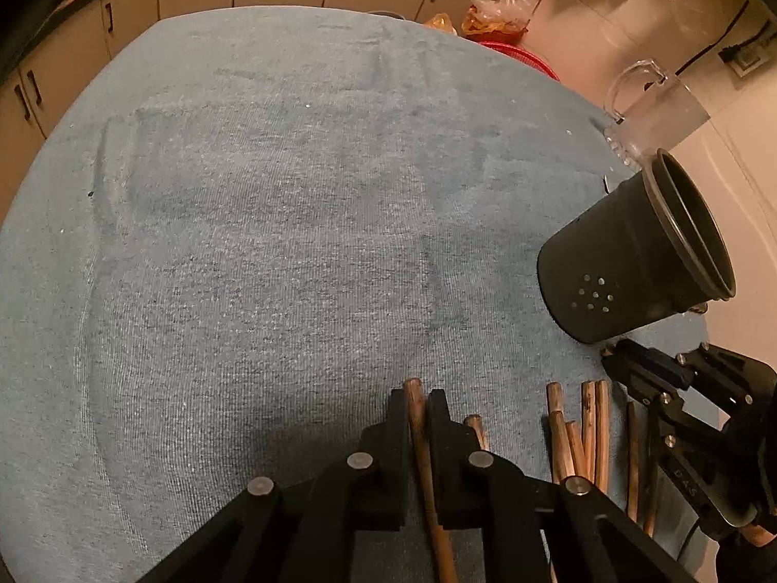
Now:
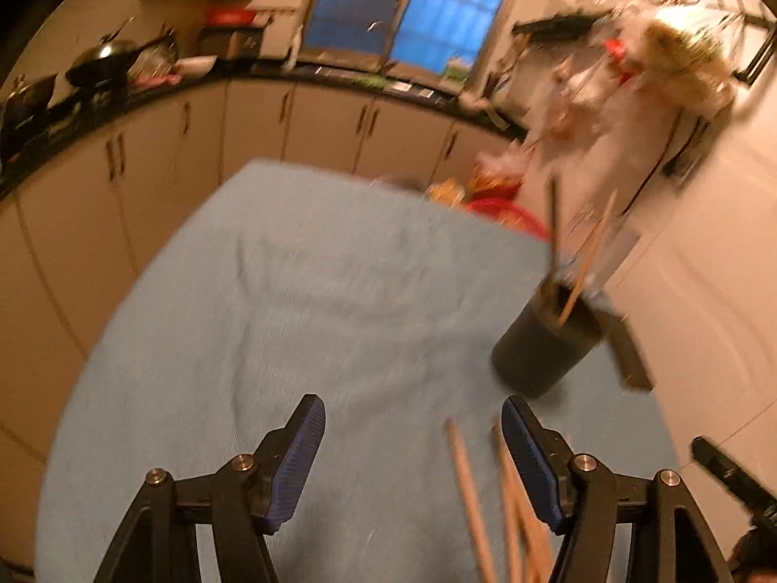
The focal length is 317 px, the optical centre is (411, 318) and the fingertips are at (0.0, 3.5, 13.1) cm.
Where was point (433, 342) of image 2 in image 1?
[440, 245]
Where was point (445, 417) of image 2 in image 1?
[468, 410]
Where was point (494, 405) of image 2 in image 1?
[545, 376]
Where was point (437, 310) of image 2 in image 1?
[442, 180]
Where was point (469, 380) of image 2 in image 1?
[507, 327]
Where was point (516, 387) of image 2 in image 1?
[573, 331]
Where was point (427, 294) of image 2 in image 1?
[422, 149]
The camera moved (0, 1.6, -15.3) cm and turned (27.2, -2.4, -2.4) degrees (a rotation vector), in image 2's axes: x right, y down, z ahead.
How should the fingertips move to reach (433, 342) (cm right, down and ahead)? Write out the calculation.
Match in image 1: (440, 245)
Lens distortion: small
Corrected for the turn = (440, 245) rotated by (-27.2, 2.4, 2.4) degrees = (454, 400)
Disparity in y = 400 - 342 = 58 px
Pixels from centre = 400 - 318 = 82 px
Depth = (focal length × move down - pixels from centre × move ahead) / disparity = (317 × 1.6 - 82 × (-15.3)) / 58 = (507.2 - (-1254.6)) / 58 = 1761.8 / 58 = 30.4 cm
Right of the camera = (x - centre x) × depth / focal length = (433 - 411) × 30.4 / 317 = 2.1 cm
Down from the camera = (y - centre y) × depth / focal length = (342 - 318) × 30.4 / 317 = 2.3 cm
From the fingertips = (right, down, depth) - fingertips = (2.1, 2.3, 30.4) - (0.0, 3.5, 13.1) = (2.1, -1.2, 17.3) cm
Is that point where the fingertips would close? no
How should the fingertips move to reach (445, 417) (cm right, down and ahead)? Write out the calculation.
Match in image 1: (468, 410)
Lens distortion: small
Corrected for the turn = (468, 410) rotated by (-27.2, 2.4, 2.4) degrees = (494, 624)
Disparity in y = 624 - 417 = 207 px
Pixels from centre = 624 - 318 = 306 px
Depth = (focal length × move down - pixels from centre × move ahead) / disparity = (317 × 1.6 - 306 × (-15.3)) / 207 = (507.2 - (-4681.8)) / 207 = 5189 / 207 = 25.1 cm
Right of the camera ≈ 2.8 cm
Down from the camera ≈ 8.2 cm
From the fingertips = (right, down, depth) - fingertips = (2.8, 8.2, 25.1) - (0.0, 3.5, 13.1) = (2.8, 4.7, 12.0) cm
Is that point where the fingertips would close? no
